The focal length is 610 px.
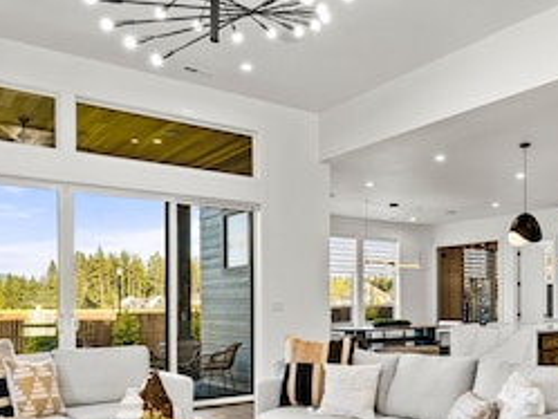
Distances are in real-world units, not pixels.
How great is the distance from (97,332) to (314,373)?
2.65m

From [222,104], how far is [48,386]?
3532 mm

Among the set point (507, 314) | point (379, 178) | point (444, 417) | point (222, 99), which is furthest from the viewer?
point (507, 314)

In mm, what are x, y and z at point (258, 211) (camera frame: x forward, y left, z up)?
(6910, 176, -58)

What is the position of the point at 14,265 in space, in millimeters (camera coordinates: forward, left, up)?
(5833, 2267, -542)

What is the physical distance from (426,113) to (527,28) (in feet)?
3.91

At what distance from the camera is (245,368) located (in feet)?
22.4

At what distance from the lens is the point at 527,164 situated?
761cm

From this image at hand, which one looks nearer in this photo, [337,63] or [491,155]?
[337,63]

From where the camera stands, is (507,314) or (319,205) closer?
(319,205)

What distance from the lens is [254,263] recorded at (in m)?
6.88

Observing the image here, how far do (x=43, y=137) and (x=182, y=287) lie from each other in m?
1.87

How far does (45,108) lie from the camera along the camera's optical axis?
6.11 m

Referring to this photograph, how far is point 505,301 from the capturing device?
11117 millimetres

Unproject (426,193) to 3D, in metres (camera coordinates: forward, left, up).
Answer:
(9.81, -2.41, 0.24)

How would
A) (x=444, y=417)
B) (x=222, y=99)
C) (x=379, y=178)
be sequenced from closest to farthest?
1. (x=444, y=417)
2. (x=222, y=99)
3. (x=379, y=178)

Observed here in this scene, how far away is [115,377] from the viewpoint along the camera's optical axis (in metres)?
4.70

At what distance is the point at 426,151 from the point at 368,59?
5.54ft

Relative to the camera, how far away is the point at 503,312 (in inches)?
441

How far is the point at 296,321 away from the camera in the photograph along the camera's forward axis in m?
6.86

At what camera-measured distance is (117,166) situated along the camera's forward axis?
6258 millimetres

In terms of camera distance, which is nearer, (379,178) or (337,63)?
(337,63)

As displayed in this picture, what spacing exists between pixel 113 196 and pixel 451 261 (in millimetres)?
8290
